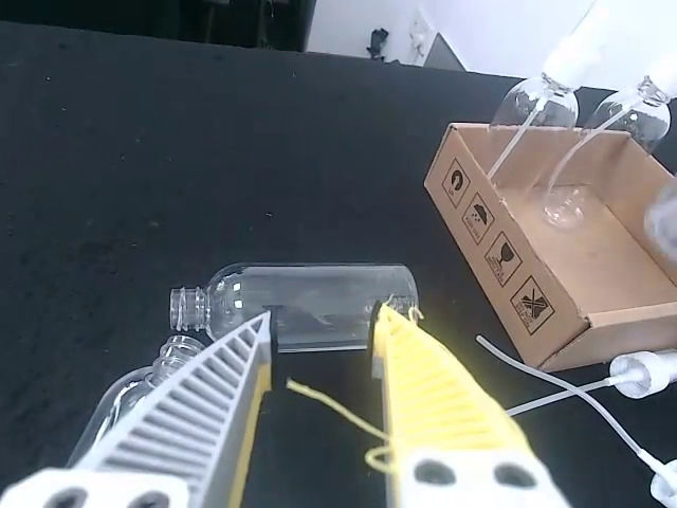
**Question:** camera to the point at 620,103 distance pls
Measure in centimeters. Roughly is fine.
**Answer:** Somewhere near 32 cm.

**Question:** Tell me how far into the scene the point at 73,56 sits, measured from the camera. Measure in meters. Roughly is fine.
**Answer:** That's 0.36 m.

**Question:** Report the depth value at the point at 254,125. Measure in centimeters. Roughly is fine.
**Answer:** Around 36 cm.

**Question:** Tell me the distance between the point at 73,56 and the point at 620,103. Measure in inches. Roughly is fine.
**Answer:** Roughly 15 in.

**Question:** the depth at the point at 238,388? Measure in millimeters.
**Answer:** Roughly 101 mm.

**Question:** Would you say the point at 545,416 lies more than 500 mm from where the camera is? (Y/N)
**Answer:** N

